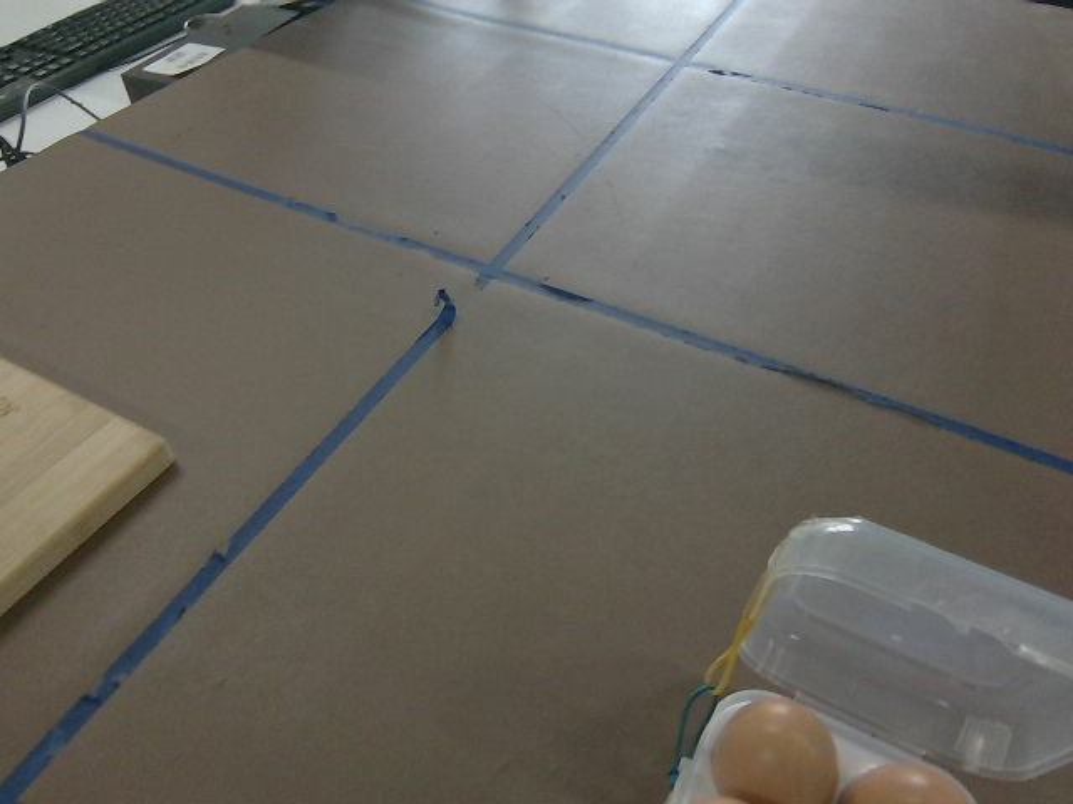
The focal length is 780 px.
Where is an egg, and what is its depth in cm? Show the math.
Position in the image: (773, 754)
Edges: (713, 751), (835, 751)
Size in pixels = 835 - 713 = 122 px
Physical size ≈ 4.2 cm
Depth = focal length * physical size / size in pixels = 780 * 4.2 / 122 = 26.9 cm
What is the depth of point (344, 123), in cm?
68.2
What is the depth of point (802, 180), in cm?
63.9
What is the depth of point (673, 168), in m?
0.647
